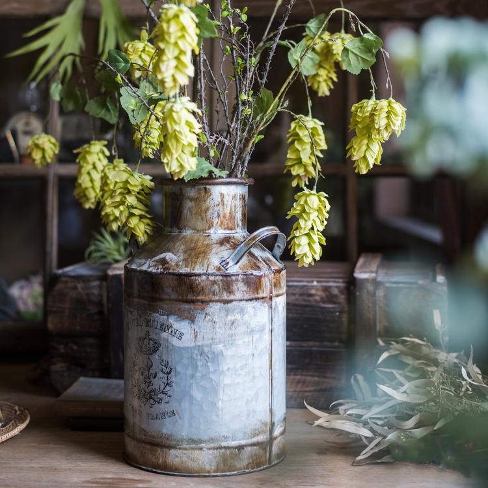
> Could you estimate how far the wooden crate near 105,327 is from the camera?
The camera is 157.6 centimeters from the wooden crate near 105,327.
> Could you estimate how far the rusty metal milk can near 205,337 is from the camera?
The camera is 125.9 centimeters from the rusty metal milk can near 205,337.
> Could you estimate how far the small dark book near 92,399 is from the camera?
The camera is 143.2 centimeters from the small dark book near 92,399.
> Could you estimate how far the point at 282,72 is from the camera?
The camera is 178.0 centimeters from the point at 282,72.
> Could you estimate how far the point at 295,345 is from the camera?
The camera is 152.3 centimeters from the point at 295,345.
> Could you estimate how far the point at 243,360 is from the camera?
The camera is 127.1 centimeters from the point at 243,360.
